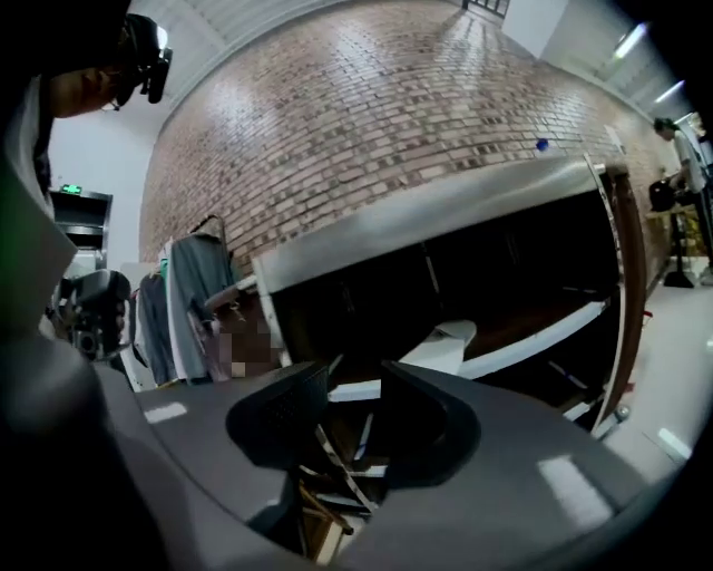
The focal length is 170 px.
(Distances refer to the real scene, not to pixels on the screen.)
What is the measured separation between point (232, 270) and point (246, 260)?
108 millimetres

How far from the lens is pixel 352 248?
0.262 metres

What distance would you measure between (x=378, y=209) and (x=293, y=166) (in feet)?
2.795

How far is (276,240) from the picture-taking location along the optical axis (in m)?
0.837

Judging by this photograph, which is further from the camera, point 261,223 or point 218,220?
point 261,223

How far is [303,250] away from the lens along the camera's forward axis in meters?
0.283

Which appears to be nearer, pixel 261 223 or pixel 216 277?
pixel 216 277

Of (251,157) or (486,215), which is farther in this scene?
(251,157)

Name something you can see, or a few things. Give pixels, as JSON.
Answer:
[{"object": "slipper", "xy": [443, 344]}]

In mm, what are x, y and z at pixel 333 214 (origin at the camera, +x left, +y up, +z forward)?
(114, 316, 767)

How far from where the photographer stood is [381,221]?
0.247 m

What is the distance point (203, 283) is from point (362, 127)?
1.064m

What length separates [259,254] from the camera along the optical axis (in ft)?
2.836

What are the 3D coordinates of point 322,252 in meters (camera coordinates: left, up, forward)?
(0.059, 0.047, 0.275)

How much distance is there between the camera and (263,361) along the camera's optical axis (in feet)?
1.183

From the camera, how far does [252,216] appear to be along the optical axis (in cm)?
86.6

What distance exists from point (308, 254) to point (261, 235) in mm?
764

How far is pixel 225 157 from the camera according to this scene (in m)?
0.910
